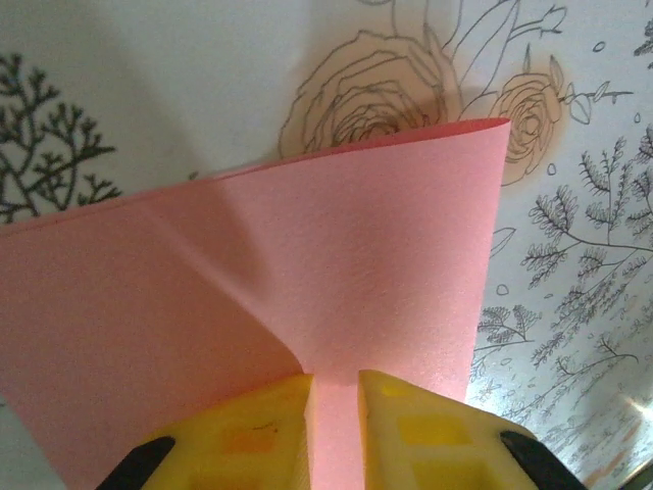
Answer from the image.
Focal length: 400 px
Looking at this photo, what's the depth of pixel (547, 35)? 84 millimeters
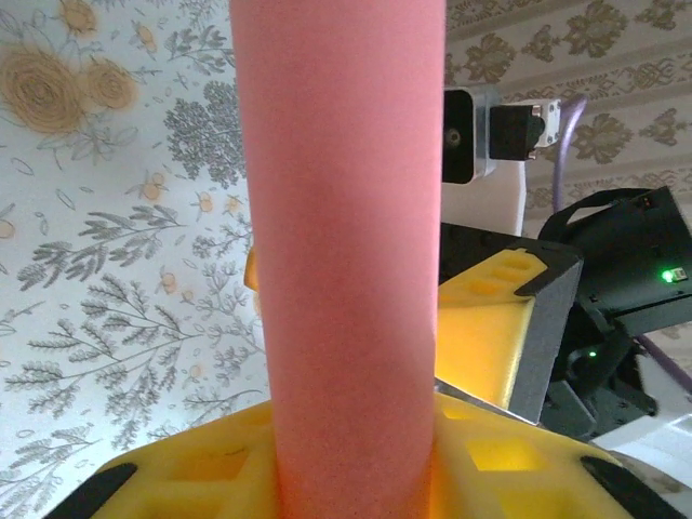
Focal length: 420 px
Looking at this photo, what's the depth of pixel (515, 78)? 600 millimeters
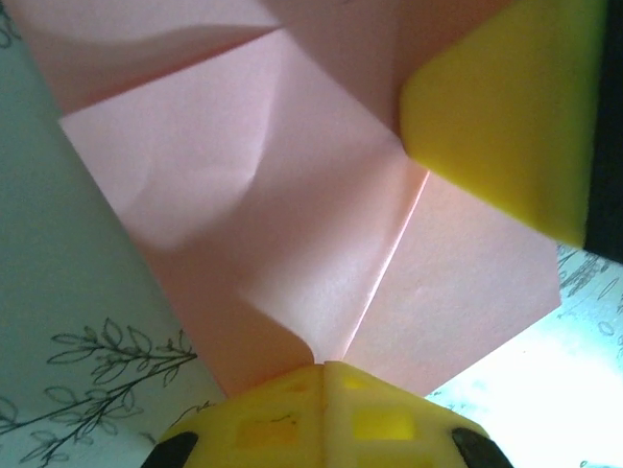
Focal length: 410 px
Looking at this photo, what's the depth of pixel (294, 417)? 70 millimeters
